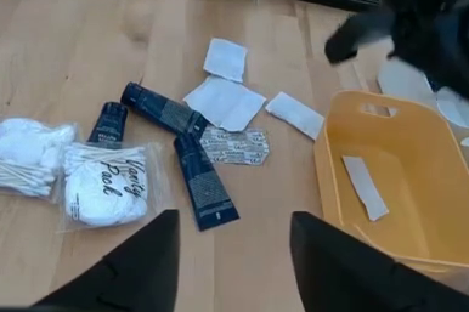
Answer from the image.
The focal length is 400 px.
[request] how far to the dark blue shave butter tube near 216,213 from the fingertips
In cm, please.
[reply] Approximately 29.3 cm
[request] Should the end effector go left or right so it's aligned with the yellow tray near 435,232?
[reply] Right
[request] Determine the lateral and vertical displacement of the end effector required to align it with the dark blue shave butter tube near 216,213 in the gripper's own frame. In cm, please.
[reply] 0.4 cm right / 13.4 cm down
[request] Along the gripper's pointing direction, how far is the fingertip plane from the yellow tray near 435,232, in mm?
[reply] Approximately 274 mm
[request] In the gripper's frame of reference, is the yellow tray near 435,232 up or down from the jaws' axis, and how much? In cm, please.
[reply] 16.5 cm down
